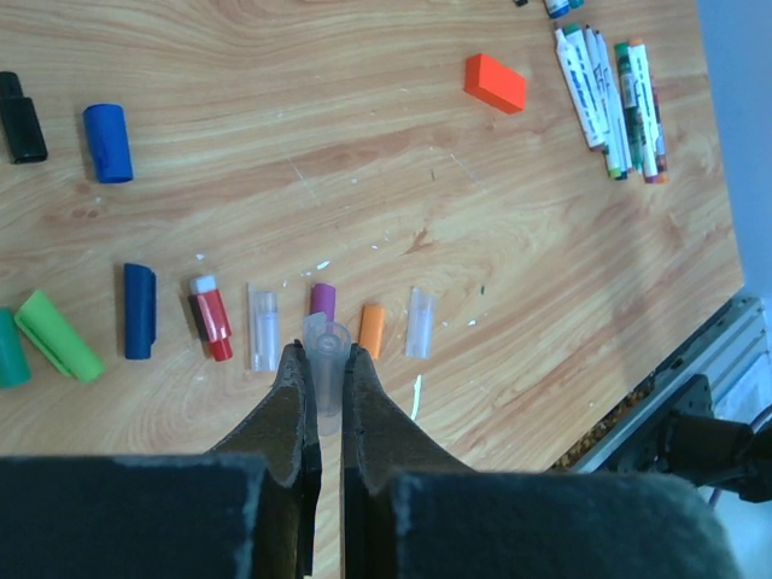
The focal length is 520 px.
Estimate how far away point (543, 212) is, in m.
0.407
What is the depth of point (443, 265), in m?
0.344
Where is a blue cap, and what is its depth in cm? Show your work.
Location: (103, 115)
Edge pixels: (102, 104), (114, 183)
Size in the image = √((114 − 102)² + (183 − 104)²) = 80 px
Physical size ≈ 3.2 cm
Depth = focal length × physical size ÷ size in the image = 520 × 3.2 ÷ 80 = 20.8 cm
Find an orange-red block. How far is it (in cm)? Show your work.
Location: (496, 85)
Edge pixels: (486, 101), (505, 66)
Size in the image = √((505 − 486)² + (101 − 66)²) = 40 px
Physical size ≈ 2.9 cm
Depth = focal length × physical size ÷ size in the image = 520 × 2.9 ÷ 40 = 37.7 cm
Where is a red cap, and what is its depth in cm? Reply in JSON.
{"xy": [220, 346], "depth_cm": 24.6}
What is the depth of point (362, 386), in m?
0.109
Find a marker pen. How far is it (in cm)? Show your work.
Location: (205, 300)
Edge pixels: (199, 278), (223, 360)
Size in the image = √((223 − 199)² + (360 − 278)²) = 85 px
Physical size ≈ 4.0 cm
Depth = focal length × physical size ÷ size in the image = 520 × 4.0 ÷ 85 = 24.5 cm
